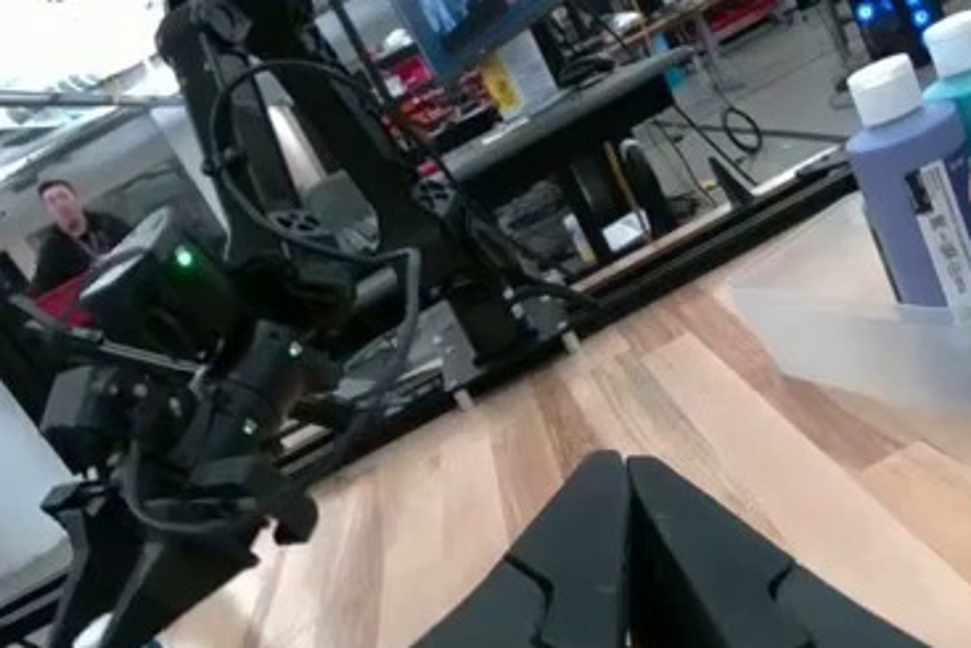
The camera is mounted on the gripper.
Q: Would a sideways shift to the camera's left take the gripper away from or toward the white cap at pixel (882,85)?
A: away from
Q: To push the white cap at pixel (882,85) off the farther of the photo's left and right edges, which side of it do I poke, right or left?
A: right
